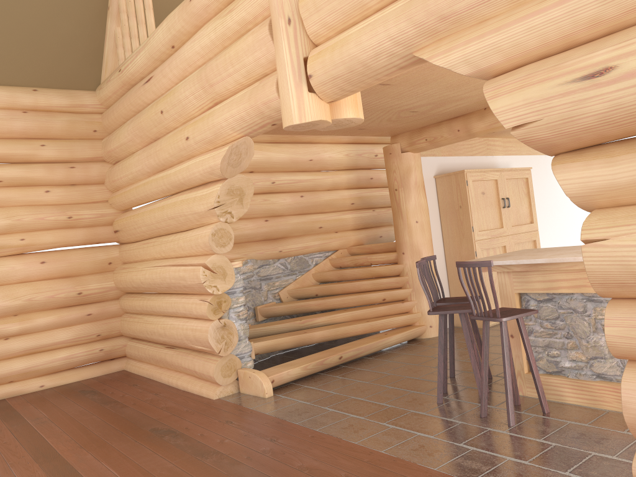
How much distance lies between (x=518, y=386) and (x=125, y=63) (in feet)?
20.7

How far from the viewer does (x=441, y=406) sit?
5.01 meters

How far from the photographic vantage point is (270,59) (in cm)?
485

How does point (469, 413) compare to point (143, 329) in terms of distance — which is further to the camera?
point (143, 329)

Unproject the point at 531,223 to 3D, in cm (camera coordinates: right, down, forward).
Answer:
(359, -25, 925)

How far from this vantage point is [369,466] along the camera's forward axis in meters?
3.93

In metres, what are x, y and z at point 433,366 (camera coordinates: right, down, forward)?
(1.35, 1.50, 6.47)

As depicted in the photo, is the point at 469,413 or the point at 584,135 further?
the point at 469,413

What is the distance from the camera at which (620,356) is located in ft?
8.92

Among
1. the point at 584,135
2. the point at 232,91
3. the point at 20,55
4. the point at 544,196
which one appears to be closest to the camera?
the point at 584,135

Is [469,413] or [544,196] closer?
[469,413]

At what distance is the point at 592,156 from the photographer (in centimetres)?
279

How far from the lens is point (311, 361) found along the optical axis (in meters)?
6.62

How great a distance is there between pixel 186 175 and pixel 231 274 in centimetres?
126

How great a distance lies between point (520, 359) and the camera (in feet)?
16.4

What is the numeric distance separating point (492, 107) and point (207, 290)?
4.11 metres

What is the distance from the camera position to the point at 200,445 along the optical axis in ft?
15.8

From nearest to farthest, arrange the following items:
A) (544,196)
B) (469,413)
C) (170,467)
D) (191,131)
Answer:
(170,467) → (469,413) → (191,131) → (544,196)

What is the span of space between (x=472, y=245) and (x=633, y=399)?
19.0 ft

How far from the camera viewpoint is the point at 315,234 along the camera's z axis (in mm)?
8805

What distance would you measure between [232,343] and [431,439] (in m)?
2.77

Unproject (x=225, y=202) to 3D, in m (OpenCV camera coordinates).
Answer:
(-1.02, -0.39, 6.07)

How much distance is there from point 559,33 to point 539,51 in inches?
5.9
